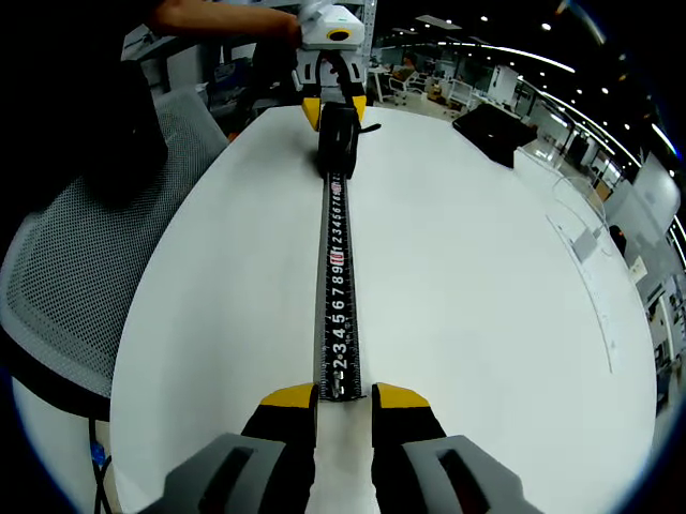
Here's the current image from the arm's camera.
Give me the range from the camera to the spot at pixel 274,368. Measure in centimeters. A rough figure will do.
About 13 cm from the camera.
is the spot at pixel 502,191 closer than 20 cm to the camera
Nope.
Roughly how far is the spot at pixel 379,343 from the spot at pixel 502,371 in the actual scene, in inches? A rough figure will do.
Somewhere around 4 in.
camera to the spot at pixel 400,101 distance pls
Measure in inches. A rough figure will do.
Estimated at 124 in.
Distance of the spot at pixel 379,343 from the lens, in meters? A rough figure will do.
Depth: 0.15 m.
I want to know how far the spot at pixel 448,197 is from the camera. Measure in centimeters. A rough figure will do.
Close to 26 cm.
